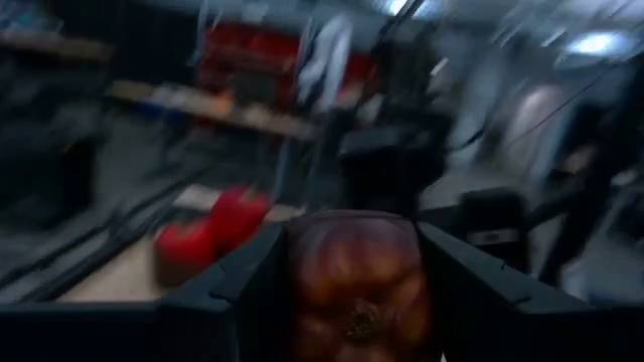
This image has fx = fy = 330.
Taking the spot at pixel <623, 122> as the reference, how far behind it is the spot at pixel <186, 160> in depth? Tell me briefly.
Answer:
About 2.87 m.
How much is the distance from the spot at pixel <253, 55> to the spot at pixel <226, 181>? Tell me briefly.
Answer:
Around 1.39 m.
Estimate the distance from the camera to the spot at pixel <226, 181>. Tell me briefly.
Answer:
Roughly 3.05 m from the viewpoint.
